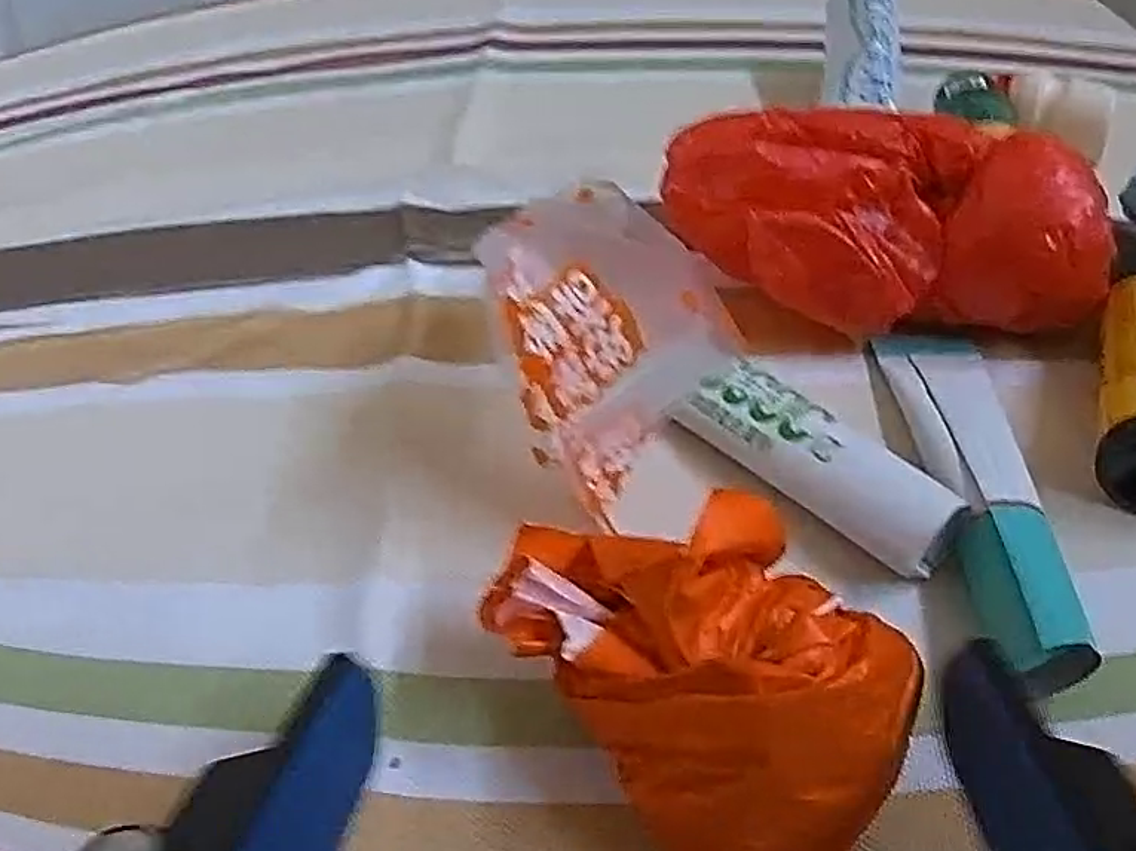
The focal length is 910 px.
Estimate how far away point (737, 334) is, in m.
0.18
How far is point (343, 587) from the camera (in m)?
0.15
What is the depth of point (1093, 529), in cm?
15.8
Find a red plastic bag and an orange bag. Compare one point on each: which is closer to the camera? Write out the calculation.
Red plastic bag: pixel (863, 222), depth ≈ 17.8 cm
Orange bag: pixel (747, 710), depth ≈ 10.0 cm
Comparison: 10.0 < 17.8
Closer to the camera: orange bag
